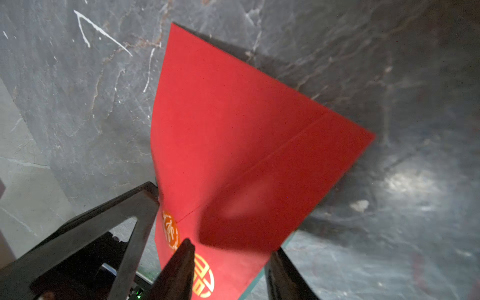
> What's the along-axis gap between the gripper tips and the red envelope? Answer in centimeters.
1.5 centimeters
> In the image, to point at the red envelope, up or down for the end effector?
Up
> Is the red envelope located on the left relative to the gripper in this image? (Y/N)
N
